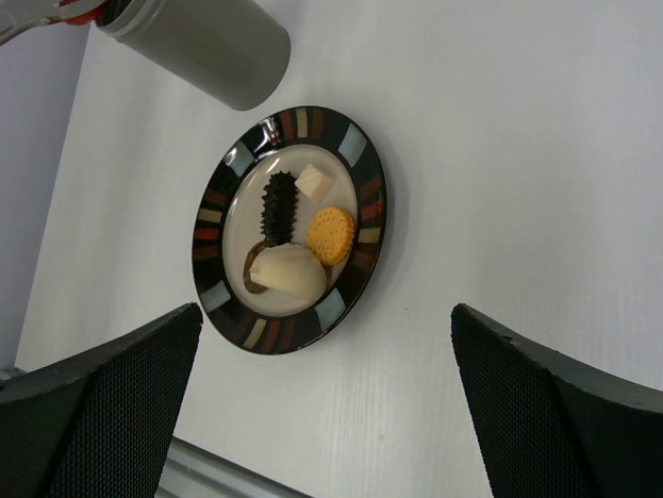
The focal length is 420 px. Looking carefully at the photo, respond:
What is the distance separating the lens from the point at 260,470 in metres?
0.359

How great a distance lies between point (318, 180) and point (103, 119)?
510 mm

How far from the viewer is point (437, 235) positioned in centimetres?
30.6

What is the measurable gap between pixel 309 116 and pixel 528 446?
0.332 metres

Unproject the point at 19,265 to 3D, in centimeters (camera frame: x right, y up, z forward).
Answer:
(-57.1, -3.0, 75.6)

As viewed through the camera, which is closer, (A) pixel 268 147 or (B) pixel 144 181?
(A) pixel 268 147

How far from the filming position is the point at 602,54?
0.265 metres

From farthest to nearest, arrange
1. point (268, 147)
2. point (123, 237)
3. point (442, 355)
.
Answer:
point (123, 237), point (268, 147), point (442, 355)

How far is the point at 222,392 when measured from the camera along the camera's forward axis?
0.402 metres

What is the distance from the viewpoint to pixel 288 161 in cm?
39.6

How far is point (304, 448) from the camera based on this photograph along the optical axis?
337 mm

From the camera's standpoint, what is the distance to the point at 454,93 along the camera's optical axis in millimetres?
321

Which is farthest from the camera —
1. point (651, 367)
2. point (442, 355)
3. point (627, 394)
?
point (442, 355)

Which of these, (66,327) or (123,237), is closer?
(123,237)

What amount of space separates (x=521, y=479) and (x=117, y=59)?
0.812m

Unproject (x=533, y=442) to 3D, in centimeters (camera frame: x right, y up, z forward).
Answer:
(4.4, -4.2, 9.0)

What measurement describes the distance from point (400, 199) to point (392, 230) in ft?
0.083

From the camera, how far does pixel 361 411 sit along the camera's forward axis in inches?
12.37

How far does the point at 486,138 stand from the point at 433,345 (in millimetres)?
152

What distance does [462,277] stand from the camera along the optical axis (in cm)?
29.0

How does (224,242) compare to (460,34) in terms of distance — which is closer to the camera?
(460,34)

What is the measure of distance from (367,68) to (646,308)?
0.930 feet

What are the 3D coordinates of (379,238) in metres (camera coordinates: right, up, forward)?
(0.035, 0.007, 0.305)
